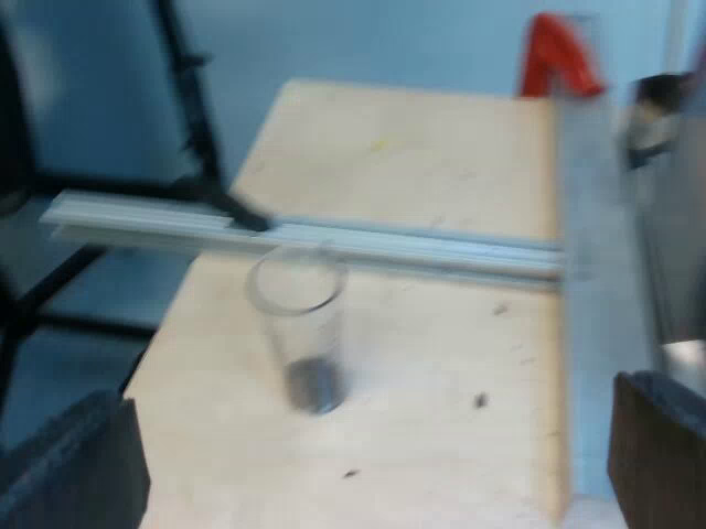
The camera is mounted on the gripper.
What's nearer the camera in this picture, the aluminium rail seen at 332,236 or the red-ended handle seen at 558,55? The aluminium rail
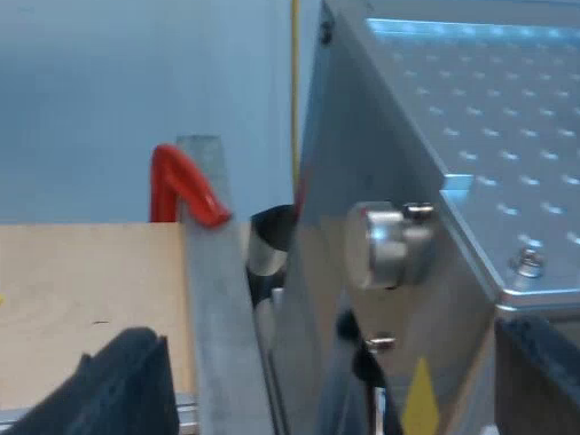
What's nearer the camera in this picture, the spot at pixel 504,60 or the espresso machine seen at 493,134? The espresso machine seen at 493,134
